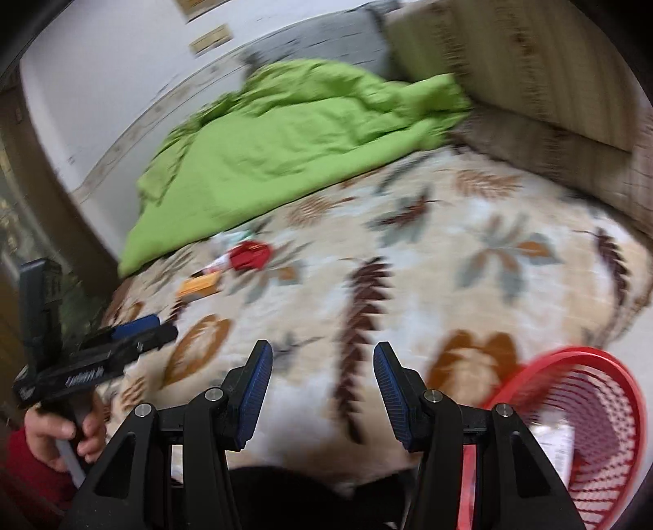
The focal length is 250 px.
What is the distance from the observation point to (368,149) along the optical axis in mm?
561

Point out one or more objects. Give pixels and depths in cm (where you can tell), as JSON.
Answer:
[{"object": "red sleeve", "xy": [28, 481]}, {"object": "red wrapper", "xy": [250, 255], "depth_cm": 44.5}, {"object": "orange packet", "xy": [200, 285], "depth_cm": 44.1}, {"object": "red mesh basket", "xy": [588, 428]}, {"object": "green quilt", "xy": [286, 151], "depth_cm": 63.6}]

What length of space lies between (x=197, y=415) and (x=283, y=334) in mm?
241

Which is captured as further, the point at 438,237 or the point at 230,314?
the point at 230,314

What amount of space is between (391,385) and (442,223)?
0.309 metres

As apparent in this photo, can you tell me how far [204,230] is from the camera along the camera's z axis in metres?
0.654

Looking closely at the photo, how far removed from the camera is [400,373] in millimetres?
93

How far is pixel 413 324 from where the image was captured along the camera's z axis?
0.239 m

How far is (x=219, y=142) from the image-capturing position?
2.176 feet

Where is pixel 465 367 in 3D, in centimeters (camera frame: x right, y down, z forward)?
(12.9, 7.8, 19.0)

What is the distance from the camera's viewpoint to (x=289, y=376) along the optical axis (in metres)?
0.253

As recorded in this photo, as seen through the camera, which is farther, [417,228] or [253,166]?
[253,166]

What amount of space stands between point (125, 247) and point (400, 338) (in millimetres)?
985

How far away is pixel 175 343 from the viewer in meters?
0.374

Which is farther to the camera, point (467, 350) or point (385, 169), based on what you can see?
point (385, 169)

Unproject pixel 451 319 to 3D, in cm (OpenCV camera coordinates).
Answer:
(12.8, 3.7, 22.4)

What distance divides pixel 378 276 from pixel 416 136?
1.509 ft

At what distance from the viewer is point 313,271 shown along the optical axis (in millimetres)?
374
